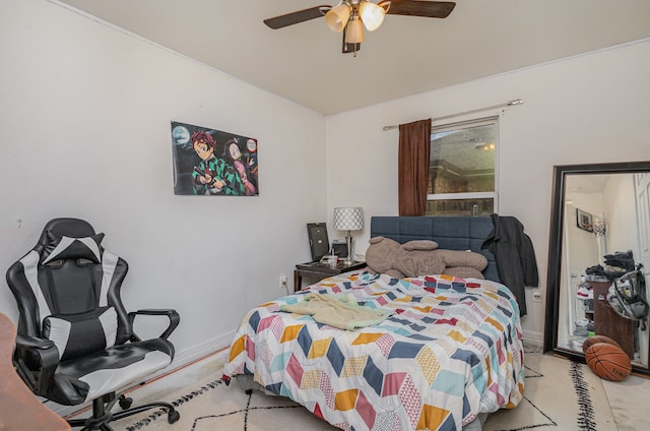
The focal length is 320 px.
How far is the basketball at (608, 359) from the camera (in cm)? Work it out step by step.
Endpoints: (586, 362), (631, 362)
Real span ≈ 33.1 cm
Span in the image = 631 - 586 = 45 px
Depth = focal length · real span / span in the image = 320 · 33.1 / 45 = 235.4 cm
